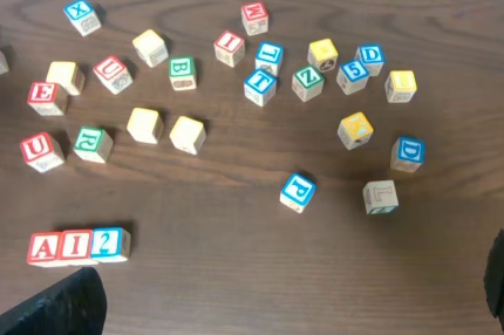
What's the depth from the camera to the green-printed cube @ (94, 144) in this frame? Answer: About 43.0 cm
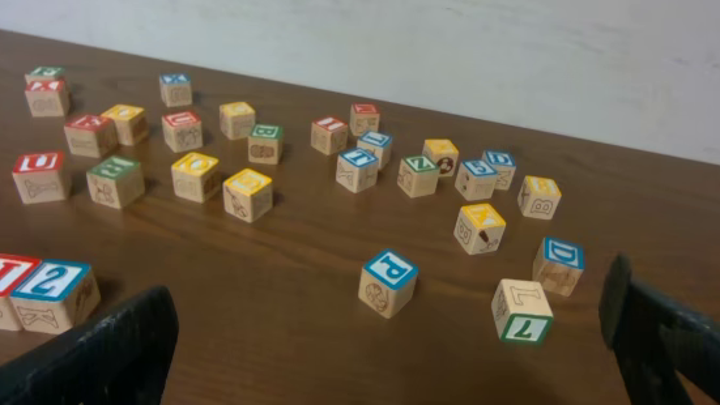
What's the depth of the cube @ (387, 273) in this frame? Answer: About 29.4 cm
